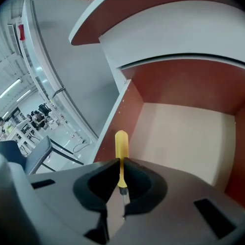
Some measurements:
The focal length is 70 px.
**What's the distance to point (82, 71) from the camera position, in centimeters? No need to be exact.**
40

**Which has the lower depth value, the screwdriver at (120, 144) or the open drawer at (186, 132)?**
screwdriver

**What's the camera depth reading for point (97, 82), in centimeters? No need to be exact.**
50

**I'd like to know the distance between point (176, 107) and the screwdriver at (120, 144). [centimeters] No need to be exact.**
19

